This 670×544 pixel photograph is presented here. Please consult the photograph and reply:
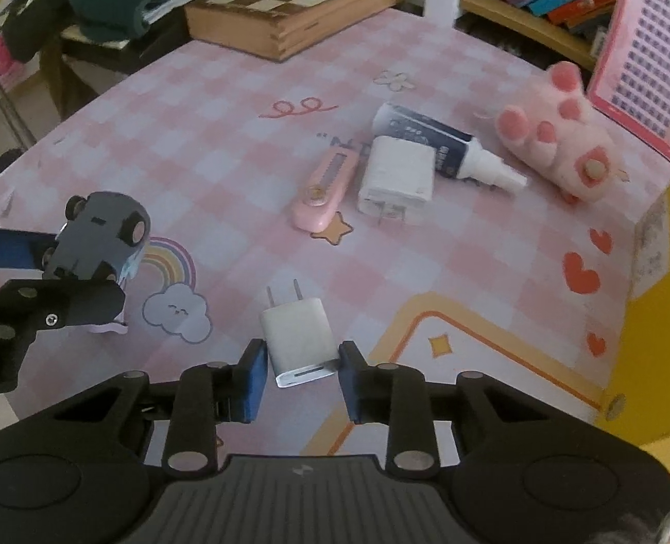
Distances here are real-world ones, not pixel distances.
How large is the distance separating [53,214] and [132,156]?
80mm

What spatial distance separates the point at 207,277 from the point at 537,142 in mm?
241

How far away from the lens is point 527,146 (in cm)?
24.5

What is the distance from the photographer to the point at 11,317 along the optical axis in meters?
0.087

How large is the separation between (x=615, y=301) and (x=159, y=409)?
0.278m

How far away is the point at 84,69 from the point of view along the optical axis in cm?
47.5

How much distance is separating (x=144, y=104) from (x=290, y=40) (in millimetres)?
155

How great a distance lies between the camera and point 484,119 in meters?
0.308

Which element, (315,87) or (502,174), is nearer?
(502,174)

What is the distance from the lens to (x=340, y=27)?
377 mm

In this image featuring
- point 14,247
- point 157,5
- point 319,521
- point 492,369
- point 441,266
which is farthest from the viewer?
point 157,5

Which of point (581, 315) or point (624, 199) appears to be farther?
point (624, 199)

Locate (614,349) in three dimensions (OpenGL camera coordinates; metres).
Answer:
(0.186, -0.052, -0.201)

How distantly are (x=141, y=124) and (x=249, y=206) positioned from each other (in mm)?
148

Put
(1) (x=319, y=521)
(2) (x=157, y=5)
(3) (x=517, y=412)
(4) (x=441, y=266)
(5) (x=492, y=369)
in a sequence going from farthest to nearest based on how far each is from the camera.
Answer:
(2) (x=157, y=5)
(4) (x=441, y=266)
(5) (x=492, y=369)
(3) (x=517, y=412)
(1) (x=319, y=521)

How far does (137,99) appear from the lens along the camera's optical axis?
309mm

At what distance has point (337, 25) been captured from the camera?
14.62 inches

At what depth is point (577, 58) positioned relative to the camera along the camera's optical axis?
1.173 feet

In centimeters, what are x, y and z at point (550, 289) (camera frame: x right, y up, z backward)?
(14.1, -1.2, -22.2)

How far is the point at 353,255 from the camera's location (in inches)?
8.98

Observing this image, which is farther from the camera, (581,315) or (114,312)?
(581,315)

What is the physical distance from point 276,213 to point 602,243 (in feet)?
0.805

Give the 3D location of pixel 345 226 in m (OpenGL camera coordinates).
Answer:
(0.006, 0.028, -0.239)
